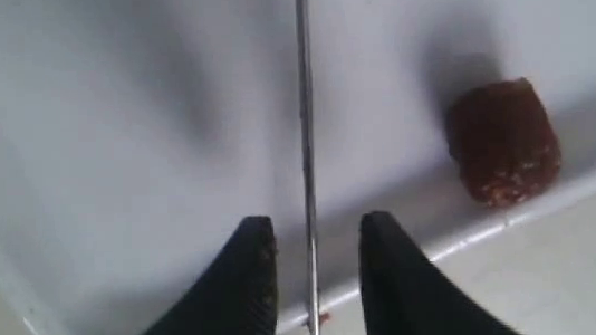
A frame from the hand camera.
Horizontally in the photo, is the path from the metal skewer at x=311, y=277 to the tray at x=125, y=123 to the right or to the left? left
up or down in the image to move the gripper toward the tray at x=125, y=123? up
Which way in the image should the gripper move, vertically, to close in on the metal skewer at x=311, y=277? Reply with up or down. down
